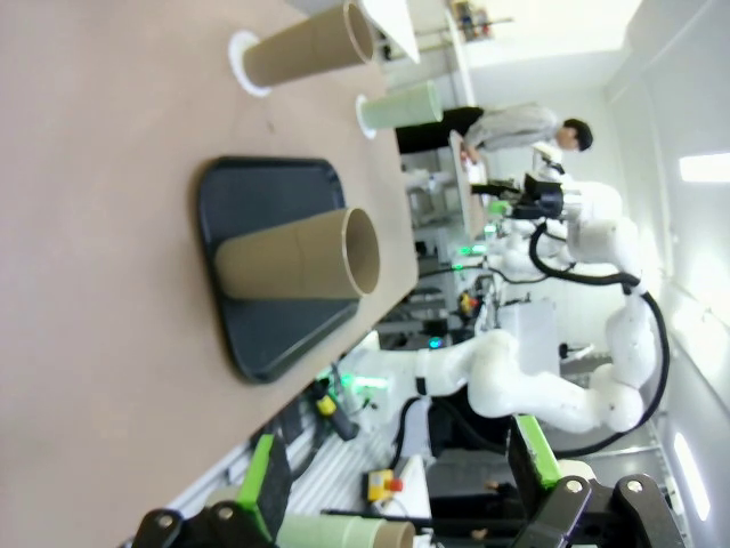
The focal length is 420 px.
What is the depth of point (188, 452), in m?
0.35
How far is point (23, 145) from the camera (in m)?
0.22
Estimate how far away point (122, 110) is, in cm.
31.1
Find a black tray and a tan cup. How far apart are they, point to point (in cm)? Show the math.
Black tray: pixel (246, 194), depth ≈ 47.7 cm
Tan cup: pixel (323, 256), depth ≈ 35.1 cm
Gap in the image plane ≈ 13.4 cm
Depth gap = 47.7 − 35.1 = 12.6 cm
Distance = √(gap in the image plane² + depth gap²) = √(13.4² + 12.6²) = 18.4 cm
